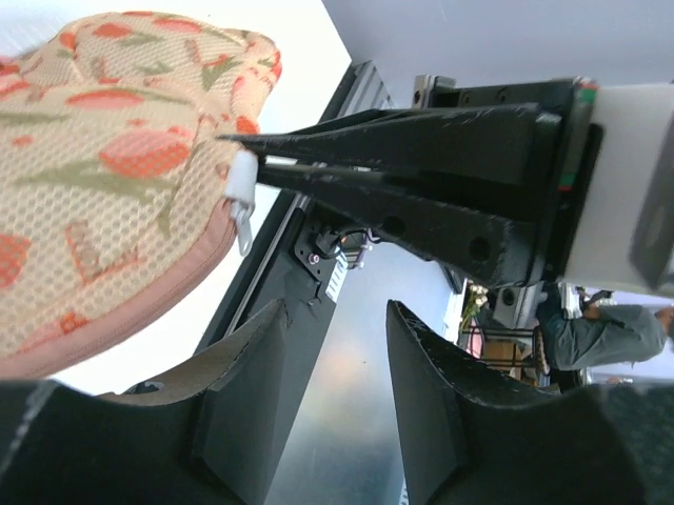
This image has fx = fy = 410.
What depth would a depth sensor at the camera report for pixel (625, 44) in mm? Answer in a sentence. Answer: Pixel (625, 44) is at a depth of 580 millimeters.
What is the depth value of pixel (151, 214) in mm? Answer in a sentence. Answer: In this image, the depth of pixel (151, 214) is roughly 131 millimeters.
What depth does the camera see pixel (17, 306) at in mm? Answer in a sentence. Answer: Pixel (17, 306) is at a depth of 116 millimeters.
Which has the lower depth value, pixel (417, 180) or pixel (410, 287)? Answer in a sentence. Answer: Of the two, pixel (417, 180) and pixel (410, 287), the one nearest the camera is pixel (417, 180).
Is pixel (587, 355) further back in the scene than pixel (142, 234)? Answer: yep
